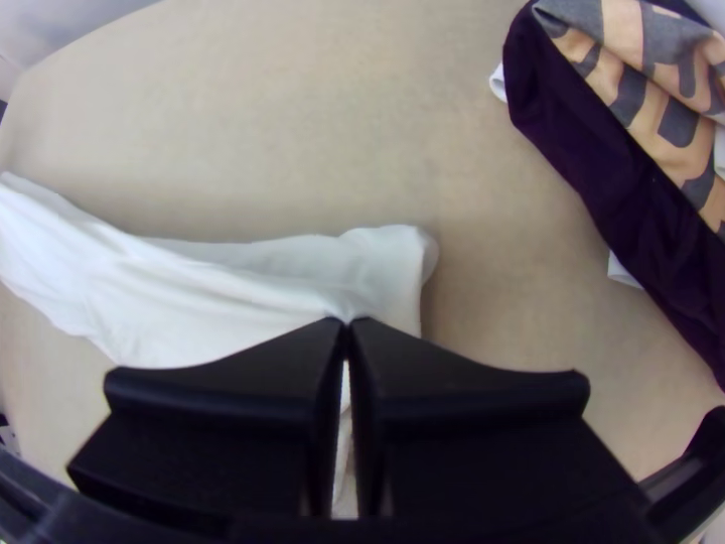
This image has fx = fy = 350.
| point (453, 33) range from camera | 7.7in. |
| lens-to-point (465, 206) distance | 7.5in. |
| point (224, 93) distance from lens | 9.0in. |
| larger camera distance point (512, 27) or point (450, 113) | Point (450, 113). |
